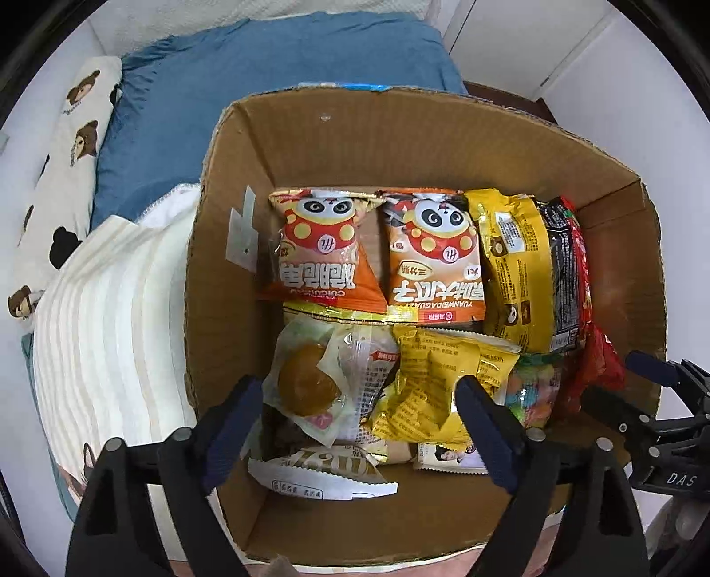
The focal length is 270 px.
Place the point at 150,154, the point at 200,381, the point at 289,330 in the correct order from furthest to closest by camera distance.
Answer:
1. the point at 150,154
2. the point at 289,330
3. the point at 200,381

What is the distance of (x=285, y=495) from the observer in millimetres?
154

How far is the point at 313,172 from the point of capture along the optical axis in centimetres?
18.9

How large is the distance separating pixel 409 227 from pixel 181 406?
0.782 feet

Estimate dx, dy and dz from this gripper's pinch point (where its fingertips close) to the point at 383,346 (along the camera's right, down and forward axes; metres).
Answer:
(0.016, -0.004, 0.042)

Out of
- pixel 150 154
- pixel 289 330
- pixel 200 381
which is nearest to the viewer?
pixel 200 381

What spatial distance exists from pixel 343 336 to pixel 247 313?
6.3cm

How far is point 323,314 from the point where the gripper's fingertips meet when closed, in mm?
55

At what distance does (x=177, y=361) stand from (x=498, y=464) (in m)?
0.224

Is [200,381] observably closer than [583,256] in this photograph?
Yes

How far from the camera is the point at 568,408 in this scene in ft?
0.673

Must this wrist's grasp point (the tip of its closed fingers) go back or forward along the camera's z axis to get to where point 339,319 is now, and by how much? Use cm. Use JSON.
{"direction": "forward", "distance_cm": 4.5}

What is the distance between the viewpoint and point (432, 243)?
191mm

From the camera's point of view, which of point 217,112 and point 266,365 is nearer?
point 266,365

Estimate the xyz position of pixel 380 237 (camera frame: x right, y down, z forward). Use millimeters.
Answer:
(16, -45, 198)

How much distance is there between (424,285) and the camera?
7.24 inches

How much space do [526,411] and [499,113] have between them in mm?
224

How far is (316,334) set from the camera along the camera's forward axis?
165 millimetres

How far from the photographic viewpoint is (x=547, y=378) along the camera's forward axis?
0.185 metres

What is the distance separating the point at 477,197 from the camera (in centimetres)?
19.4

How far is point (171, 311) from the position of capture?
0.599 ft

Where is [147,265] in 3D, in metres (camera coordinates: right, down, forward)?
(-0.188, -0.030, 0.187)

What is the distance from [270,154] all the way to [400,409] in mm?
188

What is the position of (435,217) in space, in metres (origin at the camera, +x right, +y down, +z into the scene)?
(0.058, -0.061, 0.193)

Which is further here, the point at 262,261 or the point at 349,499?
the point at 262,261

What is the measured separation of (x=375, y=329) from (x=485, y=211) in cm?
12.8

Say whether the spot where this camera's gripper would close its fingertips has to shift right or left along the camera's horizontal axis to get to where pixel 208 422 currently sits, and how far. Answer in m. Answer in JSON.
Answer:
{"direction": "left", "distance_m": 0.049}
